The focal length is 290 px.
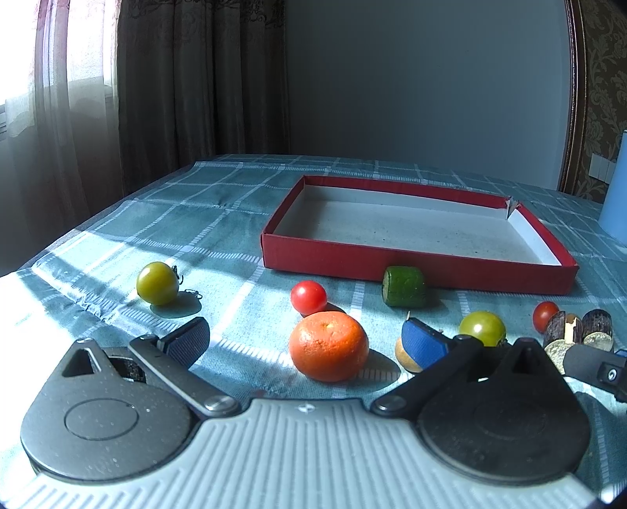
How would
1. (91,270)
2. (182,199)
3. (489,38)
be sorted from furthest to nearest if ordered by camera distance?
(489,38), (182,199), (91,270)

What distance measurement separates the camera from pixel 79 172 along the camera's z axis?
60.2 cm

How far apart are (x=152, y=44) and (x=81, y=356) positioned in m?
0.97

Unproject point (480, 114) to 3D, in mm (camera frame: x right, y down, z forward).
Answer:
(695, -536, 925)

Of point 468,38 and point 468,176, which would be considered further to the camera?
point 468,38

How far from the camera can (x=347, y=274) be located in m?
0.24

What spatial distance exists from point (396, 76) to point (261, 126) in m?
0.62

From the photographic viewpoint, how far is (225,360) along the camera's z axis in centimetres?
16.9

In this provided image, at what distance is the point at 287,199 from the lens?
32.7cm

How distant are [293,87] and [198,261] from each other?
4.052 ft

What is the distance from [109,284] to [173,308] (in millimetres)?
86

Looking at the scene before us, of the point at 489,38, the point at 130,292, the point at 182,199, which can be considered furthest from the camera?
the point at 489,38

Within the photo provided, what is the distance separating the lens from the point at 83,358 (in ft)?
0.24

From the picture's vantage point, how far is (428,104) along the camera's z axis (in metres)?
1.02

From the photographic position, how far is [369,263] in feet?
0.77

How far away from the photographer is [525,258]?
10.88 inches

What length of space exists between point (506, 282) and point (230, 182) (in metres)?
0.44

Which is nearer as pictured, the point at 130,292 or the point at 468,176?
the point at 130,292

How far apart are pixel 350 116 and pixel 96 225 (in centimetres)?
112.4

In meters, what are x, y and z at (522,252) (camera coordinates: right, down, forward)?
(0.267, 0.004, 0.288)

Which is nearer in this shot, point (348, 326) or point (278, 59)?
point (348, 326)

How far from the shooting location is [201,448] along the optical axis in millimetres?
44

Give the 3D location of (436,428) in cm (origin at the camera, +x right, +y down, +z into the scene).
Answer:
(2.7, 3.7, 4.8)
